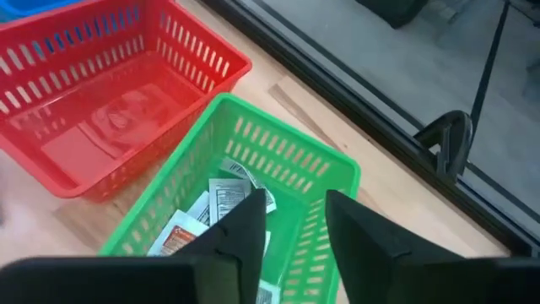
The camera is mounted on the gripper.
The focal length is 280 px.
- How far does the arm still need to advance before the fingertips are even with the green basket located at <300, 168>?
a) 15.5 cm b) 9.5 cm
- b) 9.5 cm
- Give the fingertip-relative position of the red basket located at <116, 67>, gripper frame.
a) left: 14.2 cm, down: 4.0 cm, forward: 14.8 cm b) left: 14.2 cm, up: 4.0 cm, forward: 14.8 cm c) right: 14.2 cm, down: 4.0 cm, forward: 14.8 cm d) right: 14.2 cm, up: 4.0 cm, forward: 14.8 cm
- b) left: 14.2 cm, up: 4.0 cm, forward: 14.8 cm
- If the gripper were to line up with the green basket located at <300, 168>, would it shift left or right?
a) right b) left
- a) right
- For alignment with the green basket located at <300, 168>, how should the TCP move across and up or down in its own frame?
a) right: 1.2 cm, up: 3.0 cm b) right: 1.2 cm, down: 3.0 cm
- b) right: 1.2 cm, down: 3.0 cm
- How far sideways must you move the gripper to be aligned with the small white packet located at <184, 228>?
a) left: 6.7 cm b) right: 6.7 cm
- a) left: 6.7 cm
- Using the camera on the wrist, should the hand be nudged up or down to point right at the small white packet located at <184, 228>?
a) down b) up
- a) down
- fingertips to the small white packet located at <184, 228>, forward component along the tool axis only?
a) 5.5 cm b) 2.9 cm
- a) 5.5 cm
